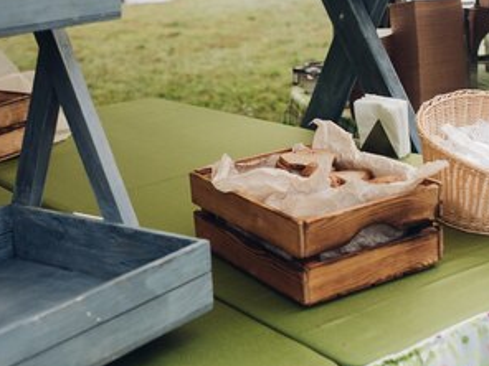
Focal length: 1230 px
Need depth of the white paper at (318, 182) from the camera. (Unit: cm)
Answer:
approx. 164.3 centimetres
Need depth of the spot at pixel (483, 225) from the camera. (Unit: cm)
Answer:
approx. 181.1 centimetres
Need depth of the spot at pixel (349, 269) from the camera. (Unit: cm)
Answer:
approx. 162.6 centimetres
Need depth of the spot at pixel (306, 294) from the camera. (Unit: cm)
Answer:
approx. 160.0 centimetres
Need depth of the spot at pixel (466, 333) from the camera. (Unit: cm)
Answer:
approx. 155.7 centimetres
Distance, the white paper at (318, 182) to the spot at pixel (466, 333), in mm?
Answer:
approx. 277 millimetres
